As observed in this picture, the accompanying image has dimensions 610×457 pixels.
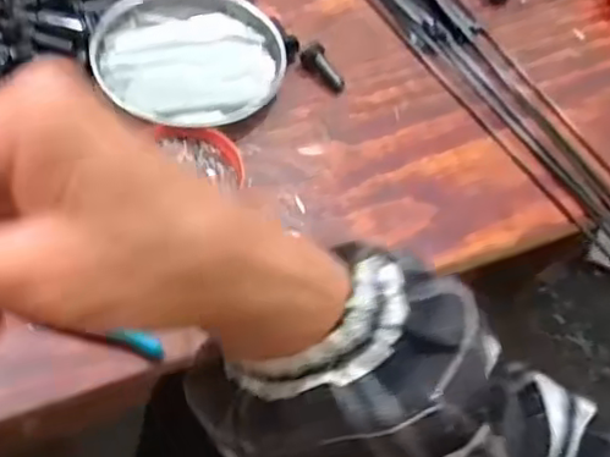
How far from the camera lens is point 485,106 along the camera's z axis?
1.849 feet

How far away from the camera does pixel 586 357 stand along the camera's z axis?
1.419 metres

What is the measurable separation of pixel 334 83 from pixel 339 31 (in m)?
0.058

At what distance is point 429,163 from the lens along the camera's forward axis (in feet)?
1.728

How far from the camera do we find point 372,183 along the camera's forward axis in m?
0.494

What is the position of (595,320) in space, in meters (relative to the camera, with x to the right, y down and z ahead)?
(0.493, 0.168, 1.389)

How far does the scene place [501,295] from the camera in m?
1.374

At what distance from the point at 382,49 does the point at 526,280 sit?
0.892 meters

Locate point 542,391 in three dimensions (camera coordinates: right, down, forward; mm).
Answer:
(88, 64, 298)

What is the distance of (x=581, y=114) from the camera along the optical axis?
0.583 meters

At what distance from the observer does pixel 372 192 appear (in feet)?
1.606

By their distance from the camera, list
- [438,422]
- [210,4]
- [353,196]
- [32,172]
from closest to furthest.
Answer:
[32,172] → [438,422] → [353,196] → [210,4]

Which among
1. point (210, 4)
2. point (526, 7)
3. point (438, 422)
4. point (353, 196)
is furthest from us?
point (526, 7)

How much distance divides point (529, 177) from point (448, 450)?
0.331m

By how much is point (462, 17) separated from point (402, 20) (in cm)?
4.5

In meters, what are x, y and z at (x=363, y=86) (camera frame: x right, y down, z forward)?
(0.037, -0.100, 0.547)

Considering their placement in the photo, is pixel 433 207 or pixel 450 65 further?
pixel 450 65

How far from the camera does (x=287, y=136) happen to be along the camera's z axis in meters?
0.517

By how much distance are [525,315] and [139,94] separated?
1.062m

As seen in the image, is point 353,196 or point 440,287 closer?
point 440,287

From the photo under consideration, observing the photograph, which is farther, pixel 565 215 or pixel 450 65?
pixel 450 65

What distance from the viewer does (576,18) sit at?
0.632 metres
